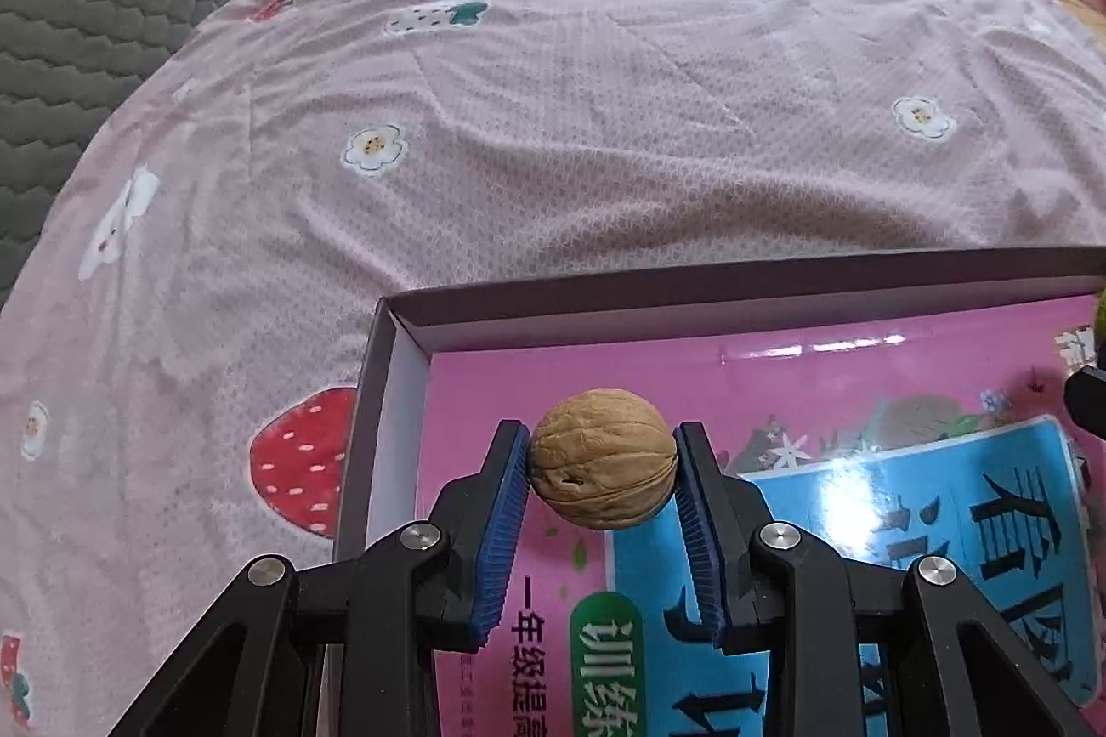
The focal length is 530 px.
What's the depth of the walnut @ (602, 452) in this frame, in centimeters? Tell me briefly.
Measured from the camera, the walnut @ (602, 452) is 10.4 cm away.
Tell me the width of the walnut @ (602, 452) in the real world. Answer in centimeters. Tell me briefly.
The span of the walnut @ (602, 452) from edge to edge is 3.2 cm.
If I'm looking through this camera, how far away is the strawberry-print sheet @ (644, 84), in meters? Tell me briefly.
Seen from the camera, the strawberry-print sheet @ (644, 84) lies at a depth of 0.241 m.
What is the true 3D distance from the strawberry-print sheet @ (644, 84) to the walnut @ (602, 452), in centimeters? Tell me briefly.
Measured point to point, the strawberry-print sheet @ (644, 84) and the walnut @ (602, 452) are 19.4 cm apart.
